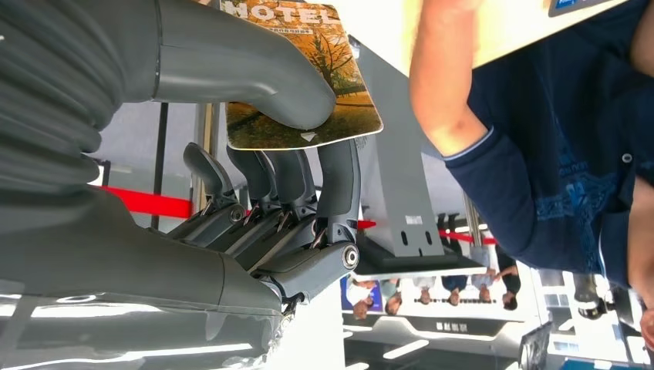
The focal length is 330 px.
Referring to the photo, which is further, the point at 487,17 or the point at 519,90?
the point at 519,90

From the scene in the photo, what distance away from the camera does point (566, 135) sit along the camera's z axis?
16.37 inches

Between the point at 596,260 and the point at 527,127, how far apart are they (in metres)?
0.18

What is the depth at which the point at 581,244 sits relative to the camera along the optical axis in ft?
1.27

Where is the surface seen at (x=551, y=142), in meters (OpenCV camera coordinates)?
(0.278, -0.058, 0.407)

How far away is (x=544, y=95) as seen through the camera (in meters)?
0.43

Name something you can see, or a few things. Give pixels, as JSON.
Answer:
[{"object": "card", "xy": [350, 104]}]

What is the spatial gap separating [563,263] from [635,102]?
0.749 feet

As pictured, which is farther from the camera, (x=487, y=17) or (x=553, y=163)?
(x=553, y=163)

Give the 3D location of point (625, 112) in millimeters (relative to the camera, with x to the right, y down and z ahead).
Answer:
(378, -98, 416)

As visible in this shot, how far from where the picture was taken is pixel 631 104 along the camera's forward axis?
41.8cm

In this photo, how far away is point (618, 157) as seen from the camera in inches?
15.70

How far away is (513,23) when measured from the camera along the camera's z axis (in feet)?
0.94

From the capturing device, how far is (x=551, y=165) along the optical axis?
0.40 m

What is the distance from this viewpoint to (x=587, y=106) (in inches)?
16.78

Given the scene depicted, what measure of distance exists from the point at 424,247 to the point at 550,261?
0.52 metres

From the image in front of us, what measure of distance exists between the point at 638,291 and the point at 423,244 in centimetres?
55.2
